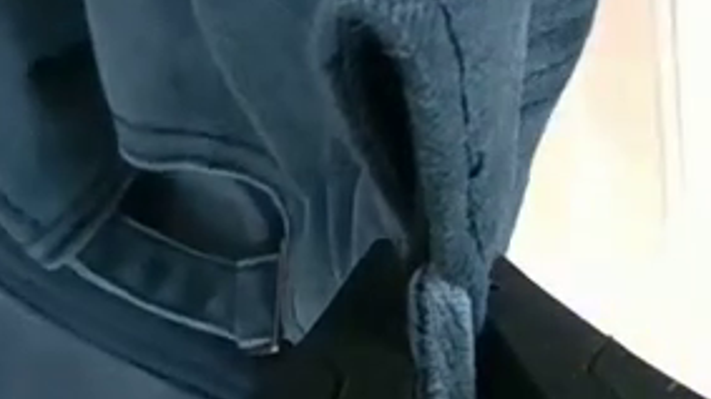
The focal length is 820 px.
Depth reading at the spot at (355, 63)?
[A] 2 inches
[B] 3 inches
B
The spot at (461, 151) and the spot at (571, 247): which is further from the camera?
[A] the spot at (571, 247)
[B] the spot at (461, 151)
A
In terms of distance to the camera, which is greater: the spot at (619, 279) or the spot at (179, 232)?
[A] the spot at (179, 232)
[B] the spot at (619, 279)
B
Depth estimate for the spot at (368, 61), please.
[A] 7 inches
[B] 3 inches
B
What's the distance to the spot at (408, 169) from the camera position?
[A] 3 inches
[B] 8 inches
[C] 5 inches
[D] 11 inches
A
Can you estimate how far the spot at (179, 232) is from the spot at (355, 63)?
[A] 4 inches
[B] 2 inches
A
